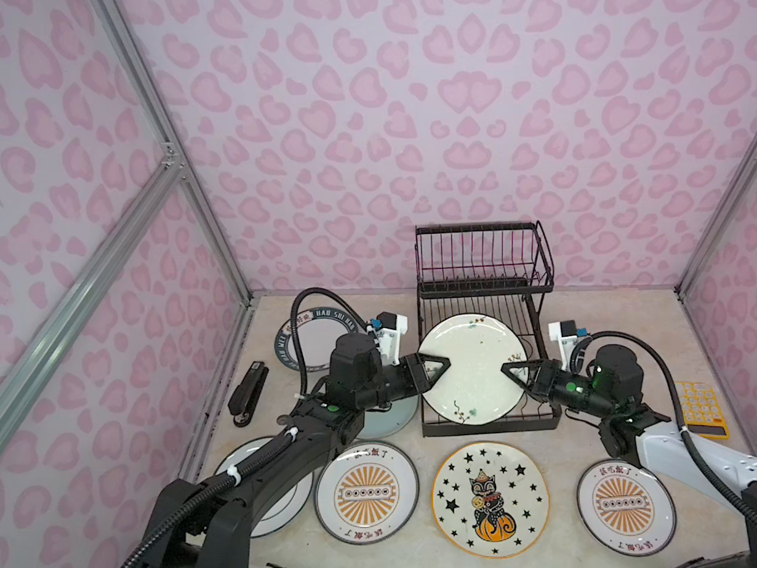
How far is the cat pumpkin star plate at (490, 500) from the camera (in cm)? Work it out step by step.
Real span: about 21.1 cm
Opposite edges: (490, 442), (490, 557)
Span in the image = 557 - 442 = 115 px
Focal length: about 460 px
Distance = focal length * real span / span in the image = 460 * 21.1 / 115 = 84.4 cm
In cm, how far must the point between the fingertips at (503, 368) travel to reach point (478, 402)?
7.7
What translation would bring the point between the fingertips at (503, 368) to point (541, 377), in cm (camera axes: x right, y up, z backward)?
5.7, -1.1, 5.3
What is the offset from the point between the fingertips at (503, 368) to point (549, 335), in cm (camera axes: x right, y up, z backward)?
7.7, 5.9, 2.6
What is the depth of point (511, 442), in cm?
94.9
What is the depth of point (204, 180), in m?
1.010
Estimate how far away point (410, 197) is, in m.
1.058
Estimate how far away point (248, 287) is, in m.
1.252
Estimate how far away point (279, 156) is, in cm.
98.0
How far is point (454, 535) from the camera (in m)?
0.820
